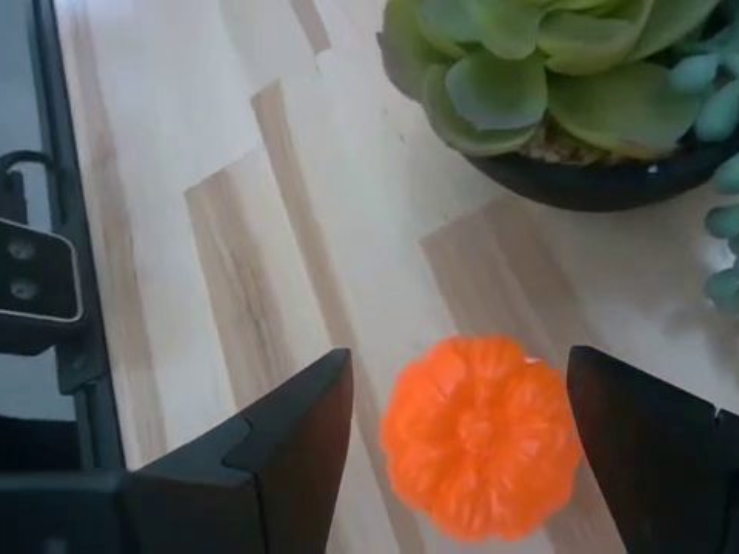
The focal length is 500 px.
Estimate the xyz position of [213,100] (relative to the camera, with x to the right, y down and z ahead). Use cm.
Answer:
(-7.1, -8.1, 23.7)

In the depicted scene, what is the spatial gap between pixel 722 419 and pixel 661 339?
79 mm

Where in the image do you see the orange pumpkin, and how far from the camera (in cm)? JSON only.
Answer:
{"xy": [482, 439], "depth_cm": 11.6}

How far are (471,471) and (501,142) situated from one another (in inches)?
2.95

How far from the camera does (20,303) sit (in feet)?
0.651

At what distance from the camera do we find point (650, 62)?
0.092 metres

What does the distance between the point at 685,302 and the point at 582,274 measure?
0.030 metres

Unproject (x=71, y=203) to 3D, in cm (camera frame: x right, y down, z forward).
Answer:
(-14.6, -3.6, 25.8)

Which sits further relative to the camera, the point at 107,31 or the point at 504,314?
the point at 107,31

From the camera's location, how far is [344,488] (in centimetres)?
16.7

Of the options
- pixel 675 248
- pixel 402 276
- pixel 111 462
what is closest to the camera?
pixel 675 248

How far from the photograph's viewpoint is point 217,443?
66 mm

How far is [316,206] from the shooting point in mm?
199

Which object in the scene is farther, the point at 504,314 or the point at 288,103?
the point at 288,103

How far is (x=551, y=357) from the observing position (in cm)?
14.8

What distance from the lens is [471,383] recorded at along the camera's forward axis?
0.399ft

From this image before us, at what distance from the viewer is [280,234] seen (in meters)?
0.203

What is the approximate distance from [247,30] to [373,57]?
7.3 centimetres
